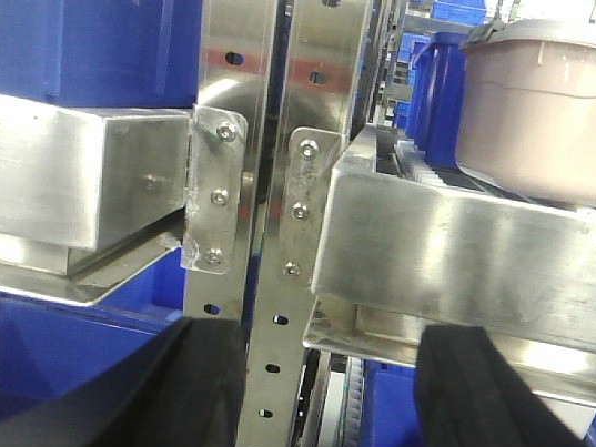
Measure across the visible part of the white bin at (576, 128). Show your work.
True span ~ 16.2 cm
Opposite edges: (571, 204), (585, 23)
Apparent span = sqrt((585 - 571)**2 + (204 - 23)**2) = 182 px
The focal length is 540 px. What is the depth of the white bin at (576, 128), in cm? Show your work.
Distance from the camera = focal length * true span / apparent span = 540 * 16.2 / 182 = 48.1 cm
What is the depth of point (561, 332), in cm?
28.2
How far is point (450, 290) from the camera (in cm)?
28.1
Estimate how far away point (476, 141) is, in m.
0.562
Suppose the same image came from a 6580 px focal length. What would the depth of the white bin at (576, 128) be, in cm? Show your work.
Distance from the camera = focal length * true span / apparent span = 6580 * 16.2 / 182 = 585.7 cm
